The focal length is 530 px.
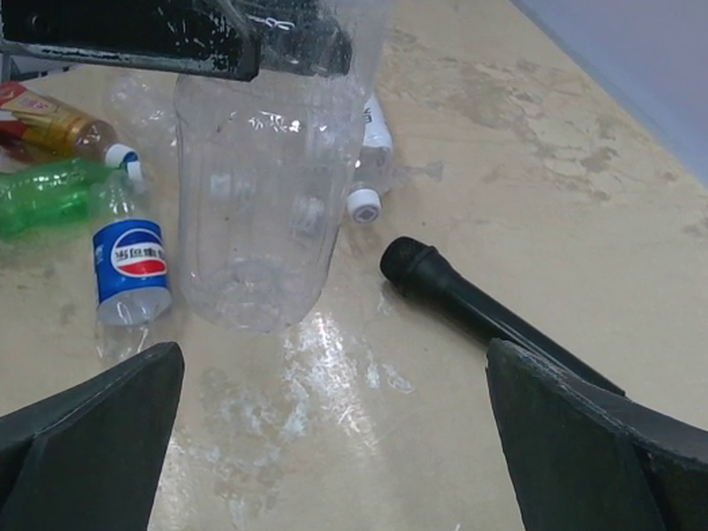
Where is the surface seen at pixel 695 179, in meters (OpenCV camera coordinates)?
(0.350, -0.088, 0.555)

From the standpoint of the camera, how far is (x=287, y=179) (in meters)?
0.173

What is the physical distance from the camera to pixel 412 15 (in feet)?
2.498

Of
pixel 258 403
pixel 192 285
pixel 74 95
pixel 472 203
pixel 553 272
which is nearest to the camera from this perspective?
pixel 192 285

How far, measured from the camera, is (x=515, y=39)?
71.8 cm

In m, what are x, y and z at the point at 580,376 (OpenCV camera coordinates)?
(0.167, 0.082, 0.393)

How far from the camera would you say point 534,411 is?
0.378ft

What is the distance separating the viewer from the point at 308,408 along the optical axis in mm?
412

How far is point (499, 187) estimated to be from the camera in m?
0.553

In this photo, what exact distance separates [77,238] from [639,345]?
0.527 metres

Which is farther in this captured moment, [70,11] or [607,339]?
[607,339]

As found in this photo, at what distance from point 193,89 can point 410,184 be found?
1.355 feet

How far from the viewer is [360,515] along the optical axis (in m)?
0.364

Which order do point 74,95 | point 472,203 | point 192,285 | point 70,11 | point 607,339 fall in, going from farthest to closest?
1. point 74,95
2. point 472,203
3. point 607,339
4. point 192,285
5. point 70,11

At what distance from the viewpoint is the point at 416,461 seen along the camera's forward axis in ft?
1.266

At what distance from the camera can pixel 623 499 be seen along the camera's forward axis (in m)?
0.079

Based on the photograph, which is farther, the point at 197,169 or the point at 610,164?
the point at 610,164

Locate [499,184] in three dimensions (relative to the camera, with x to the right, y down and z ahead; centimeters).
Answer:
(14.9, -8.3, 55.5)

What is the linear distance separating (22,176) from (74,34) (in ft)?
1.332

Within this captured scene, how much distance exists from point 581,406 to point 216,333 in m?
0.394

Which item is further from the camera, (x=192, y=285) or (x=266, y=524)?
(x=266, y=524)

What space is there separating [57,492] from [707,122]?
66.8 cm

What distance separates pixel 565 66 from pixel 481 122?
0.159 meters
